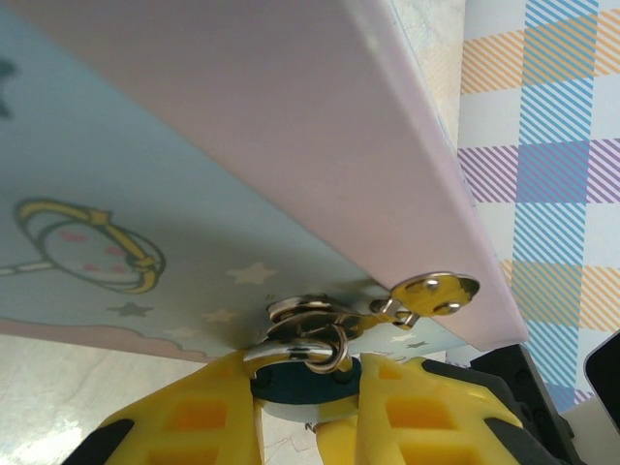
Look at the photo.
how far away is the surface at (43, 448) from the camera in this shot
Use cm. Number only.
11.8

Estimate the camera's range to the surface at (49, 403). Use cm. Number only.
11.9

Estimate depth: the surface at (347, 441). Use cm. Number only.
10.7

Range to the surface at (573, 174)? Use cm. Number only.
53.7

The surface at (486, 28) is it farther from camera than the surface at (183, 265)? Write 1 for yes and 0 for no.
1

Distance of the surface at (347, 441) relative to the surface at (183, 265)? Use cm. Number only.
7.6

